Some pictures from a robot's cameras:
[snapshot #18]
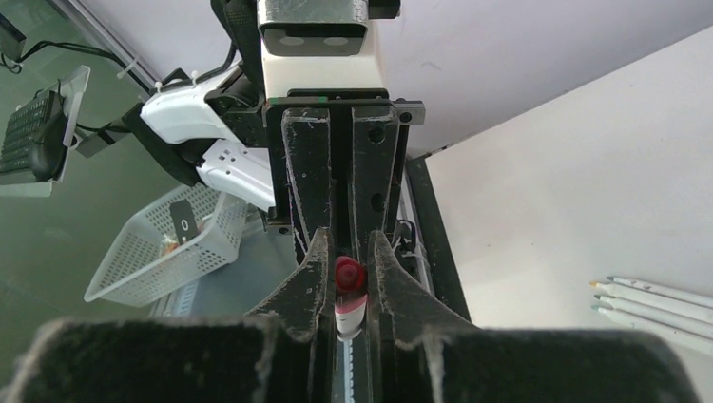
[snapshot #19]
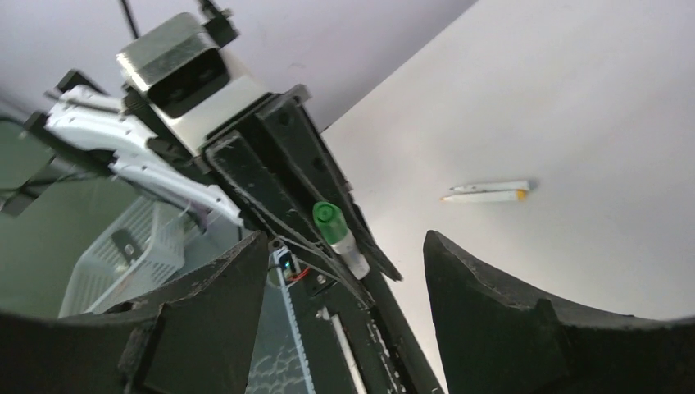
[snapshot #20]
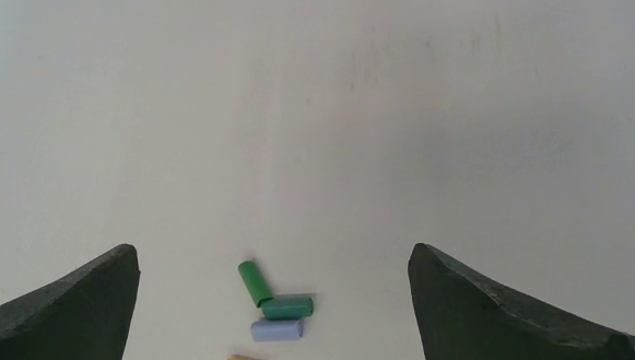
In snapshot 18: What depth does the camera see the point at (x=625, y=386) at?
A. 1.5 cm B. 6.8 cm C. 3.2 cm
C.
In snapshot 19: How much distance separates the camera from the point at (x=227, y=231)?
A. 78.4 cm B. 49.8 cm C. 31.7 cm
A.
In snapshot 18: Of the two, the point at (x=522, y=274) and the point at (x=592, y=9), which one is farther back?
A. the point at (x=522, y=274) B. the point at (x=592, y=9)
B.
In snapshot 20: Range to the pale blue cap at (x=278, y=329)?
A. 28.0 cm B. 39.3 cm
A.
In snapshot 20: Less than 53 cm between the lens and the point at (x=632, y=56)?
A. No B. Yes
B.
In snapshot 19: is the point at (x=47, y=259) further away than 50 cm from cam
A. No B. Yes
B.
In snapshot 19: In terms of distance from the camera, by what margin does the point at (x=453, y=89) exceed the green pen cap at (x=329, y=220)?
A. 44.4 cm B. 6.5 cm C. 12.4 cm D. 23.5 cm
A.
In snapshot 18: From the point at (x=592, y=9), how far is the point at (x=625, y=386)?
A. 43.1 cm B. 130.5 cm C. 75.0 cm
C.
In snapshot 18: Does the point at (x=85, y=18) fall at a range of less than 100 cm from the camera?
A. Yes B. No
A.
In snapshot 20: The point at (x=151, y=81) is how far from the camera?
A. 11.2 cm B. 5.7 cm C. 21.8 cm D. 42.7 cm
D.
